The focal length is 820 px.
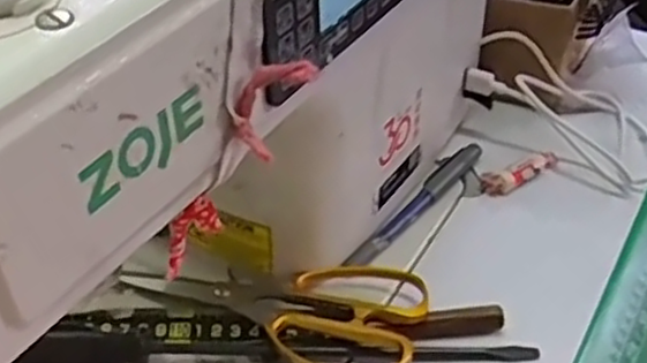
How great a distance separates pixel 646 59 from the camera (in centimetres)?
63.4

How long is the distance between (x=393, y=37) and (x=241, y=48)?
0.446 feet

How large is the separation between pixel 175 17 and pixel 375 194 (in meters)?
0.224

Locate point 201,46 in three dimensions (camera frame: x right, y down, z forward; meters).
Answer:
(-0.042, -0.047, 0.284)

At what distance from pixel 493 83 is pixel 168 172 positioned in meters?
0.302

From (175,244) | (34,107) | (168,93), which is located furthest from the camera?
(175,244)

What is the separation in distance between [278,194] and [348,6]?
0.108 m

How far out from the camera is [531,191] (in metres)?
0.533

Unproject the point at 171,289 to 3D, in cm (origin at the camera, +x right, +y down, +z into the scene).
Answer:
(-8.4, 6.0, 45.0)

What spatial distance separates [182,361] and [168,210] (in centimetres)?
14.1

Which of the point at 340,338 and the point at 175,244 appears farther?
the point at 340,338

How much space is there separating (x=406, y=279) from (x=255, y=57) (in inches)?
7.36

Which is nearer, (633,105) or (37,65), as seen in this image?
(37,65)

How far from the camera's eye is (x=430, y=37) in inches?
18.62

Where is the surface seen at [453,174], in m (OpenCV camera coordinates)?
(0.083, -0.004, 0.536)

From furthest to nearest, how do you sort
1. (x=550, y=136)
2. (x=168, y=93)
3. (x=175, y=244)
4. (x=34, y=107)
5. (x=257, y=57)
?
(x=550, y=136)
(x=175, y=244)
(x=257, y=57)
(x=168, y=93)
(x=34, y=107)

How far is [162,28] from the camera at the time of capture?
0.267 meters

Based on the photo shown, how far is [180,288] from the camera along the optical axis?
0.452m

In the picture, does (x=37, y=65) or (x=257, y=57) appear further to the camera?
(x=257, y=57)

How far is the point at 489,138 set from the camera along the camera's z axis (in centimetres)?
56.4

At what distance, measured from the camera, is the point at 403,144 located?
0.481 m

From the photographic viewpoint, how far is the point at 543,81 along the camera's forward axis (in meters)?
0.566

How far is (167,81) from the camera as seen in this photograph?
0.903ft
